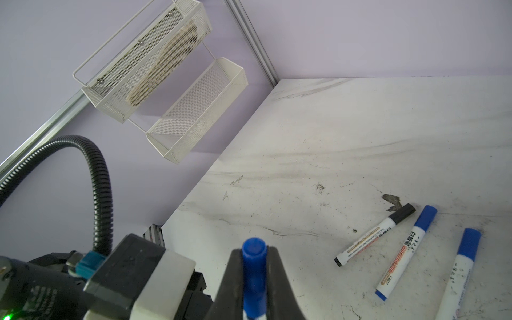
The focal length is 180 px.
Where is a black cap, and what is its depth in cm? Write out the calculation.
Pixel: (408, 209)
Edge pixels: (393, 220), (412, 206)
Span in pixels = √((412 − 393)² + (220 − 206)²) = 24 px
Physical span ≈ 3.3 cm
Depth = focal length × physical span / span in pixels = 180 × 3.3 / 24 = 24.8 cm
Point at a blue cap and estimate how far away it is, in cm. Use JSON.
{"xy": [255, 247], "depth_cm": 8.6}
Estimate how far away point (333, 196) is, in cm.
34.9
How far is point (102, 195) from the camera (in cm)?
11.3
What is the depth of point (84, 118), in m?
0.48
